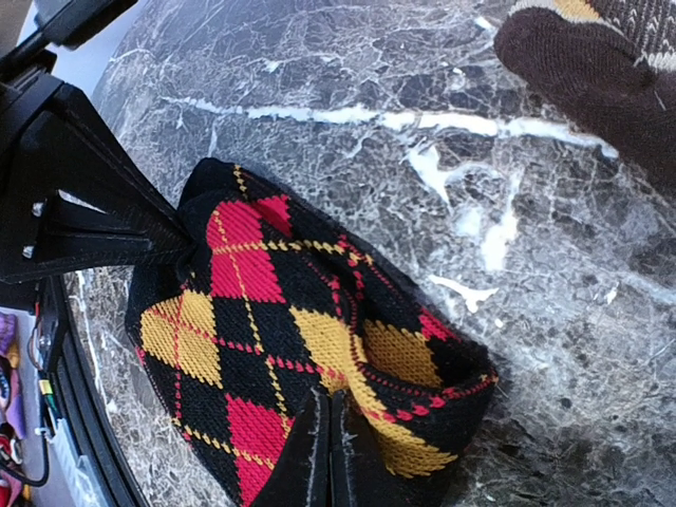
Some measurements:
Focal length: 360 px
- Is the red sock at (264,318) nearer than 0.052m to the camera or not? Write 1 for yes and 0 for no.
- 0
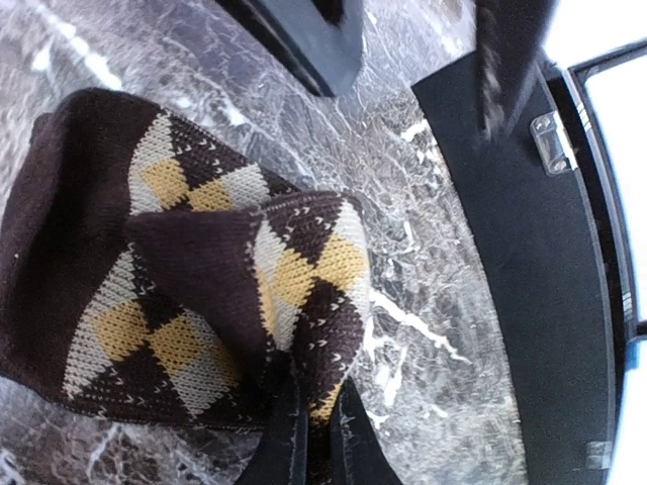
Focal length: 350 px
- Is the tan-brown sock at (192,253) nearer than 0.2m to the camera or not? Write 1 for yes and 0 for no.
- 1
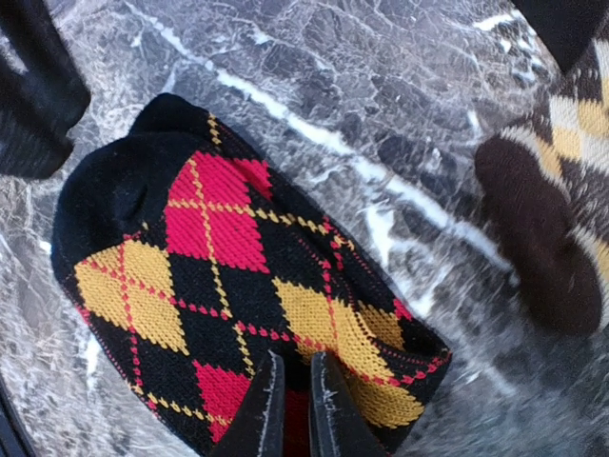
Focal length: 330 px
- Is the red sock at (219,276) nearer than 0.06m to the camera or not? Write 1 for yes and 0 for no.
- 0
